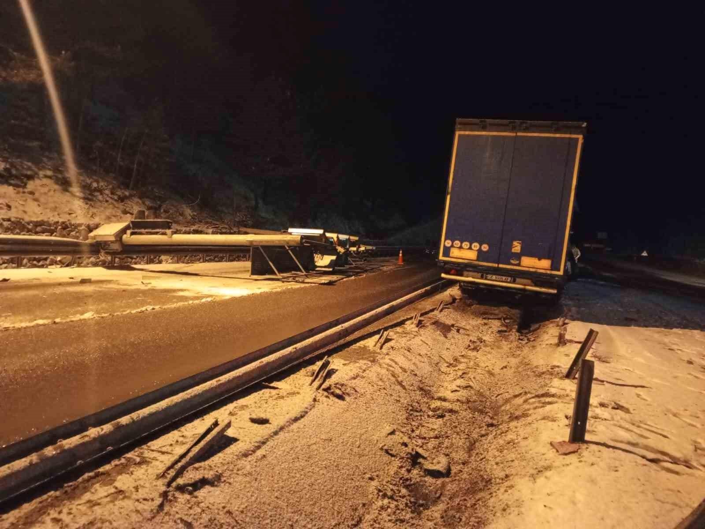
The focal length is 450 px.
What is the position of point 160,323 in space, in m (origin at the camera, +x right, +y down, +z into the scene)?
(-3.28, 1.00, 7.65)

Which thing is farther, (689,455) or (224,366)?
(224,366)

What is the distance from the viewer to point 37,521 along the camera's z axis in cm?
287

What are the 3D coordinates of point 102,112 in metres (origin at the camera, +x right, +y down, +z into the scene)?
(-13.54, -8.23, 24.38)

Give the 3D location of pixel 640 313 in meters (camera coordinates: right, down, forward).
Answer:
(7.84, 1.34, 12.22)

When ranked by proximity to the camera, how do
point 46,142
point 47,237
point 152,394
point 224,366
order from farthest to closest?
1. point 46,142
2. point 47,237
3. point 224,366
4. point 152,394

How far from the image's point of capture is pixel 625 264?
41844 millimetres

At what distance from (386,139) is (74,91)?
38463 mm

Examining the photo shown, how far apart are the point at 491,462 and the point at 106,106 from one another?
2745 centimetres

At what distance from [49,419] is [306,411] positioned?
2.39 metres

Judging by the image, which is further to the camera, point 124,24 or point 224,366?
point 124,24

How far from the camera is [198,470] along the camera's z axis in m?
3.60

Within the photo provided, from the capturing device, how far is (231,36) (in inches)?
1420

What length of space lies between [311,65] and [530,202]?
36363 millimetres

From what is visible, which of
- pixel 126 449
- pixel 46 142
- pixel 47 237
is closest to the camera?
pixel 126 449

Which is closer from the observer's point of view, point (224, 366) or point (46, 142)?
point (224, 366)

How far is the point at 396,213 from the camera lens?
58500mm

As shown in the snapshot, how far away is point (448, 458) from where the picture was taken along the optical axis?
16.3 feet

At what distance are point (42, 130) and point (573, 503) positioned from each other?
24020 mm

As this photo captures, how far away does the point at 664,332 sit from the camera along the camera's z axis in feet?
32.7

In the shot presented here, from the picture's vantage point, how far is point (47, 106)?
21031 millimetres

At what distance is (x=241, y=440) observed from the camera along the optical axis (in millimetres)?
4125

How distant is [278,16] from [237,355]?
3899 cm
